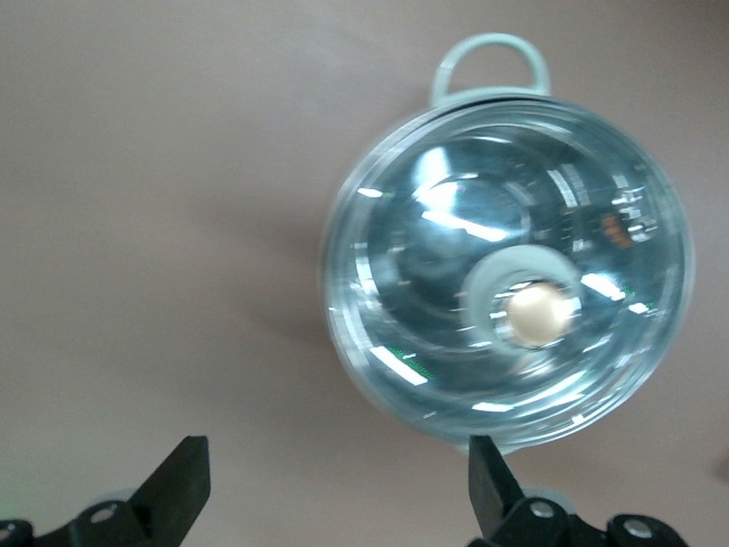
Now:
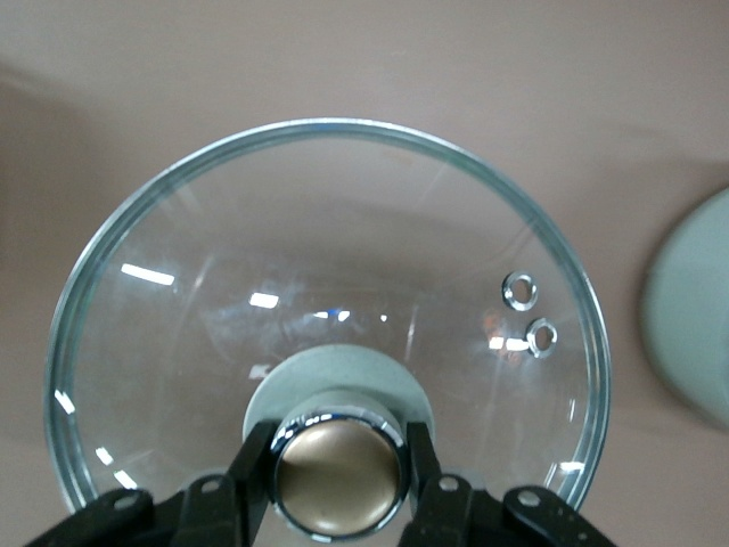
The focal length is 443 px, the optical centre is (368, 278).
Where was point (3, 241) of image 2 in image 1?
out of view
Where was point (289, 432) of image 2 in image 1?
moved
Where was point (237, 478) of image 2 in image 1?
on the gripper
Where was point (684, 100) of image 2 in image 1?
[388, 16]
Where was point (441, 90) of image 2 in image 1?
out of view
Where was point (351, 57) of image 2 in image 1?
out of view
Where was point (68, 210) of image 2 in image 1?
out of view
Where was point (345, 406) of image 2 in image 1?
moved
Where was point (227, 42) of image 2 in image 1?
out of view
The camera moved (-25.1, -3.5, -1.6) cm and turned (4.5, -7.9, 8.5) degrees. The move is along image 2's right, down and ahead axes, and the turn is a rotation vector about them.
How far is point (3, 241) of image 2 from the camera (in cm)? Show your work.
In image 1: out of view, so can't triangulate
Estimated depth ≈ 47.4 cm
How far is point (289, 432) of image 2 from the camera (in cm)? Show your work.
In image 1: it moved, so can't triangulate
Estimated depth ≈ 13.7 cm
